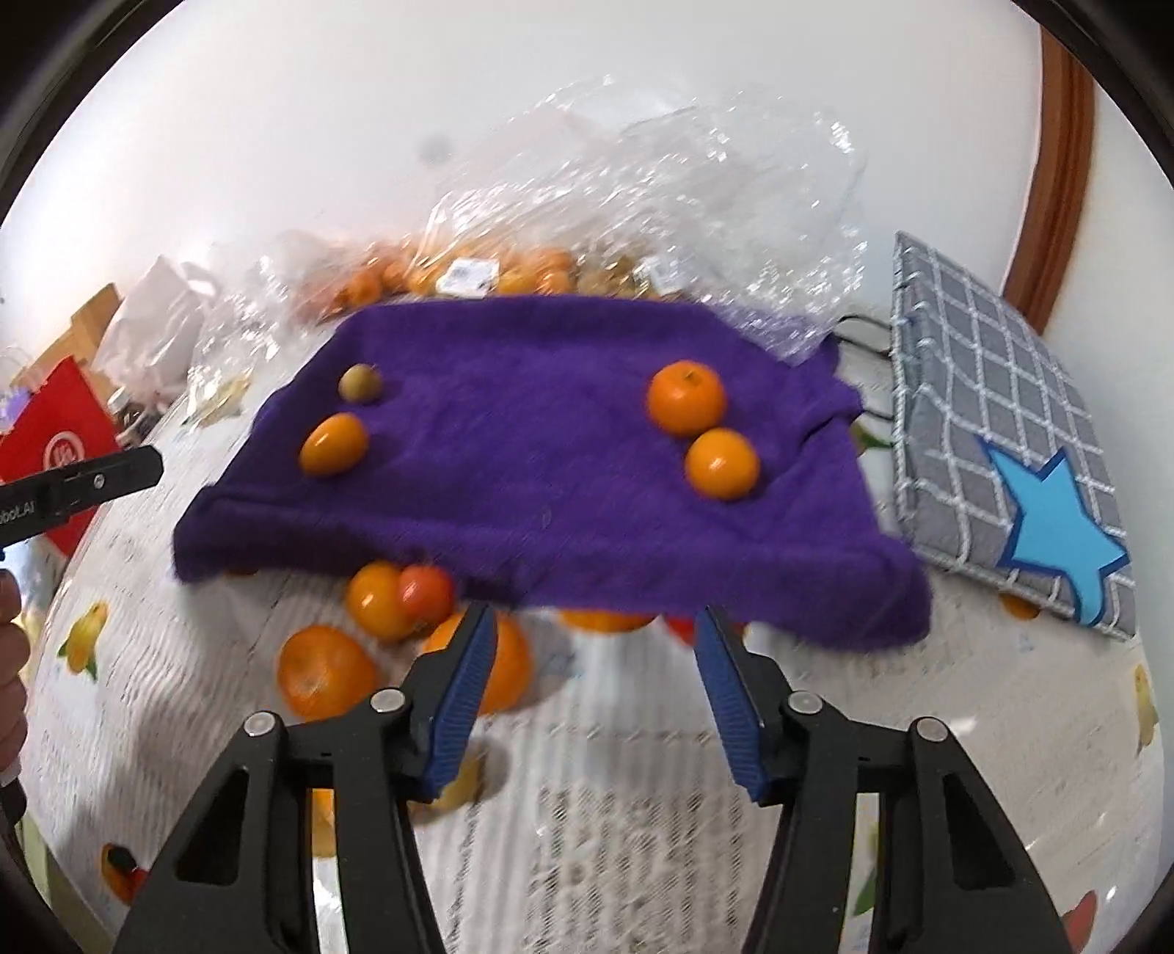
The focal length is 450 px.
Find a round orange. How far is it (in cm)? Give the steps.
Pixel: (687, 395)
Edge pixels: (649, 416), (720, 382)
Size in pixels = sqrt((720 - 649)^2 + (416 - 382)^2) = 79 px
Actual size ≈ 4.2 cm
Distance from the camera = focal length * actual size / size in pixels = 450 * 4.2 / 79 = 23.9 cm
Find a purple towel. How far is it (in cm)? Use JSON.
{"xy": [515, 465], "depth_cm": 23.3}
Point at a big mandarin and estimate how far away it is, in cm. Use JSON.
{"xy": [328, 674], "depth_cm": 13.5}
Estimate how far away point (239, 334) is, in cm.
30.0
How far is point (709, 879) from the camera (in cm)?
11.1
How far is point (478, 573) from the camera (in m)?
0.172
